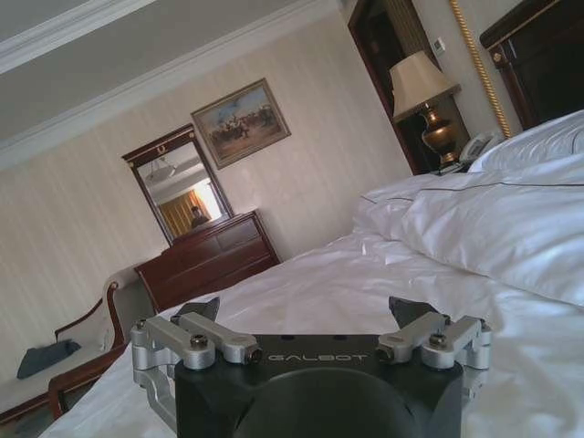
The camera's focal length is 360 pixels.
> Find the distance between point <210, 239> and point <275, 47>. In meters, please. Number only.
1.950
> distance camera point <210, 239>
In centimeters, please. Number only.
310.0
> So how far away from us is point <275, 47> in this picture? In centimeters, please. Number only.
344.9
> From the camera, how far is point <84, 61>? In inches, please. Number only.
106.8
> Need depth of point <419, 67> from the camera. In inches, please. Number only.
84.3
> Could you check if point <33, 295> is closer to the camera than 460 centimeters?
yep
